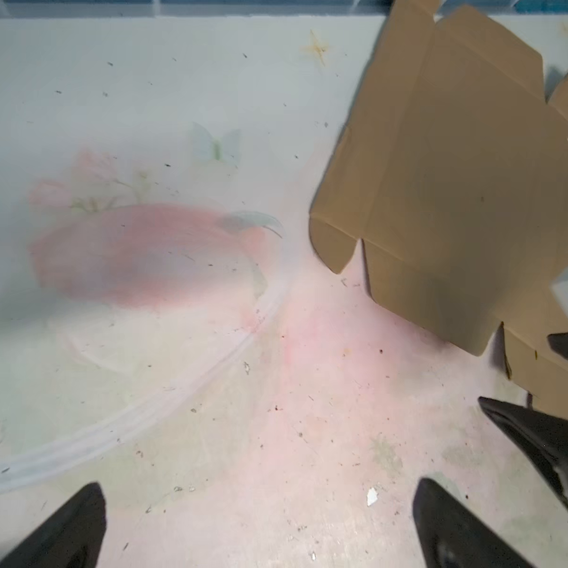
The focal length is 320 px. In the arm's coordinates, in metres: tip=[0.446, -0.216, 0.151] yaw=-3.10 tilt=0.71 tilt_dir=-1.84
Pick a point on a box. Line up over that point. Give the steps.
Box: pixel (478, 182)
Going straight down, the gripper lands at: (202, 428)
Gap right in the image: about 0.272 m
Gap up in the image: about 0.217 m
Image right, in the arm's axes = (cos(yaw), sin(yaw)) = (cos(-3.10), sin(-3.10)) = (-0.999, -0.042)
Image up, in the arm's axes = (-sin(yaw), cos(yaw)) = (0.042, -0.999)
Move = gap right * image right + gap up * image up = 0.272 * (-0.999, -0.042) + 0.217 * (0.042, -0.999) = (-0.263, -0.228) m
New position = tip + move = (0.446, -0.216) + (-0.263, -0.228) = (0.183, -0.444) m
Distance to move = sqrt((-0.263)^2 + (-0.228)^2) = 0.348 m
Lined up already (within 0.02 m)? 0.348 >= 0.02, so no
